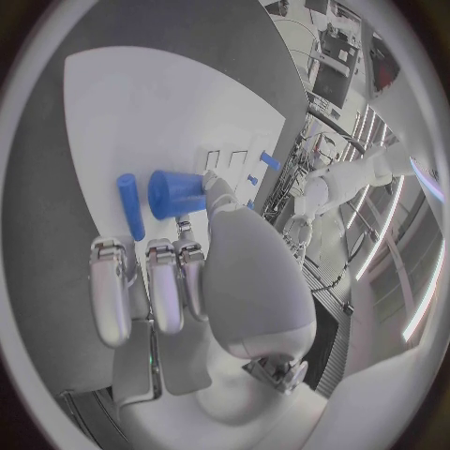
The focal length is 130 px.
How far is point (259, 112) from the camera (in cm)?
16.6
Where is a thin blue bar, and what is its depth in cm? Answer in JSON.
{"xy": [130, 206], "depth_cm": 8.5}
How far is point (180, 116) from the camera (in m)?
0.087
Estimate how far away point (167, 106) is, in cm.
7.5
